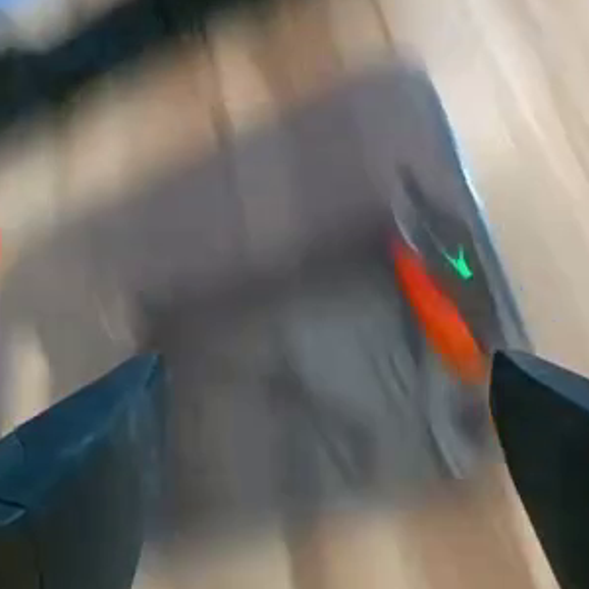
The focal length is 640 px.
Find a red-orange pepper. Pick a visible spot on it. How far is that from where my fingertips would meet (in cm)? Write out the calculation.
Where the fingertips would meet: at (343, 378), depth ≈ 10.9 cm
Red-orange pepper: at (430, 315), depth ≈ 25.3 cm
Ahead = object depth - fingertip depth = 25.3 - 10.9 = 14.4 cm
Right of the fingertips ≈ 4.8 cm
Down from the fingertips ≈ 0.0 cm
Distance = √(ahead² + right² + down²) = √(14.4² + 4.8² + 0.0²) = 15.2 cm
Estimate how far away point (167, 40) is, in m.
0.391
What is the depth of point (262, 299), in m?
0.293
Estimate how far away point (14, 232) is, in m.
0.414
